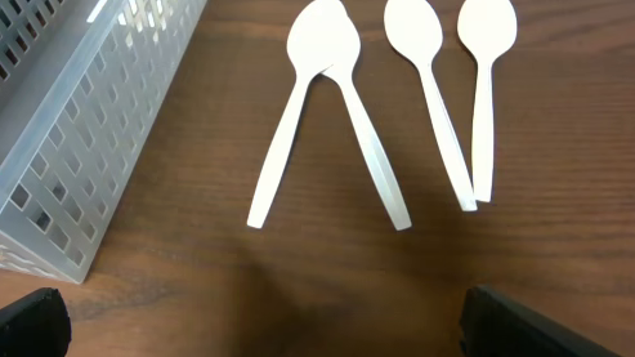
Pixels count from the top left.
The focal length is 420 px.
Input: How far left/right must the TCP travel to sit in line with the white slotted container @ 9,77? Tell me briefly.
Output: For the white slotted container: 164 mm to the left.
Input: How far to go forward till I'm level with the white spoon @ 309,47? Tell me briefly.
Output: 224 mm.
Input: 300 mm forward along the gripper axis — would that still leave it short of the white slotted container? (Y/N)
Output: N
Input: how to center the jaws on the white spoon @ 309,47? left or right, up or down, how much
Answer in a sentence.
Output: The move is 35 mm to the right and 28 mm up.
